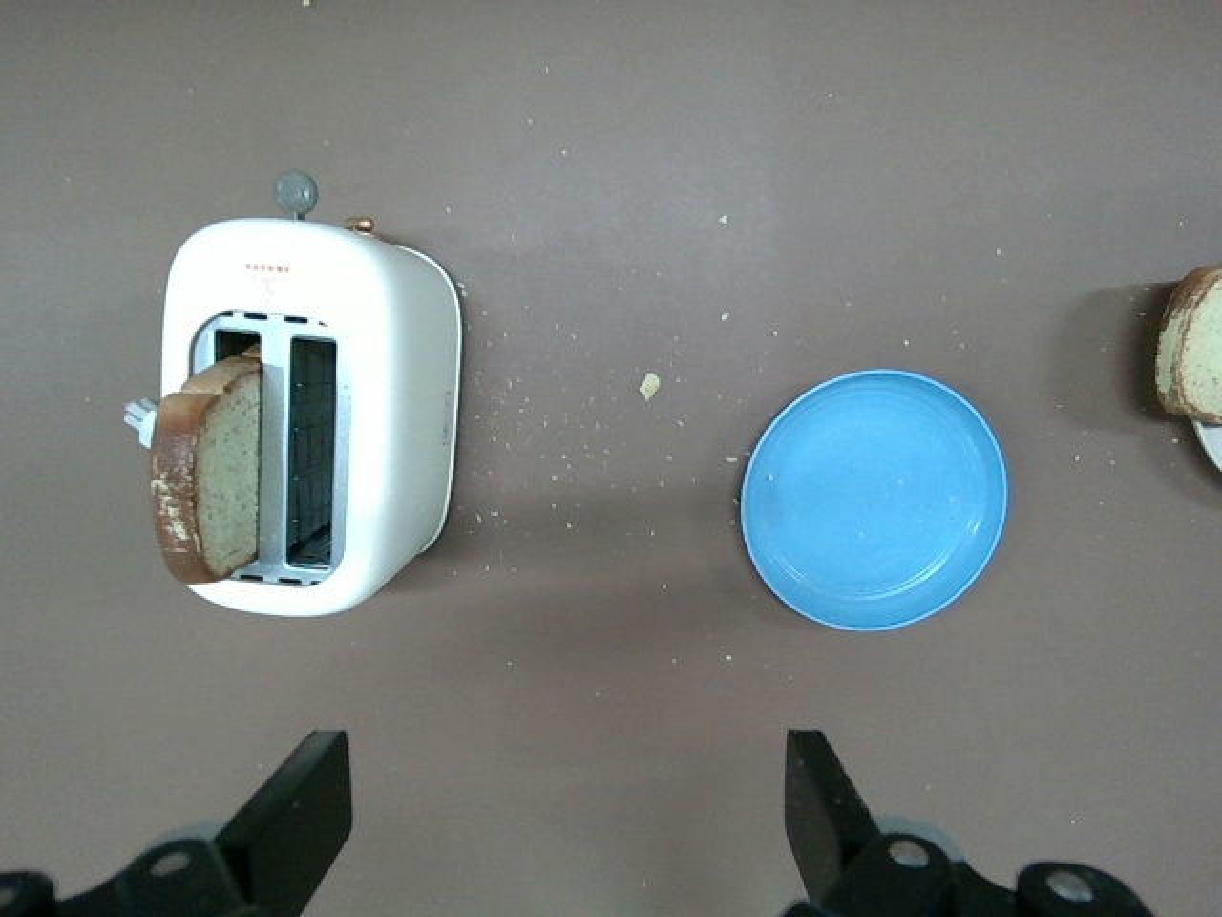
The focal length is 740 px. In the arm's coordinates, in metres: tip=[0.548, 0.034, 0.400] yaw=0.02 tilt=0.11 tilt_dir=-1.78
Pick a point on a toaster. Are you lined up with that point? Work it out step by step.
Toaster: at (350, 319)
Where the gripper would land: (616, 446)
Error right in the image ≈ -0.134 m
Error up in the image ≈ 0.097 m
Image right, in the arm's axes = (cos(yaw), sin(yaw)) = (cos(0.02), sin(0.02)) = (1.000, 0.020)
Image up, in the arm's axes = (-sin(yaw), cos(yaw)) = (-0.020, 1.000)
Move = error right * image right + error up * image up = -0.134 * (1.000, 0.020) + 0.097 * (-0.020, 1.000) = (-0.136, 0.094) m
New position = tip + move = (0.548, 0.034) + (-0.136, 0.094) = (0.412, 0.128) m
Length of the move = sqrt((-0.136)^2 + 0.094^2) = 0.165 m
Lined up (within 0.02 m)? 0.165 >= 0.02, so no
